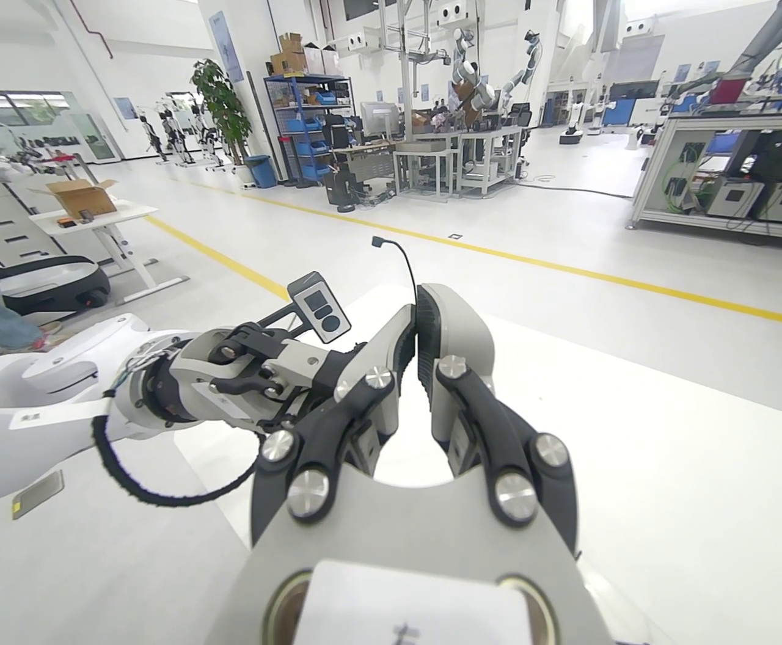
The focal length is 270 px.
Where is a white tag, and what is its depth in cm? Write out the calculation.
Position in the image: (354, 603)
Opposite edges: (305, 602), (525, 602)
Apparent span = 525 - 305 = 220 px
Real span ~ 3.6 cm
Distance = focal length * real span / apparent span = 270 * 3.6 / 220 = 4.4 cm
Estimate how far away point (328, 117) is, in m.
4.083
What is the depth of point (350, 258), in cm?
258.4
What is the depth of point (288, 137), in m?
4.633
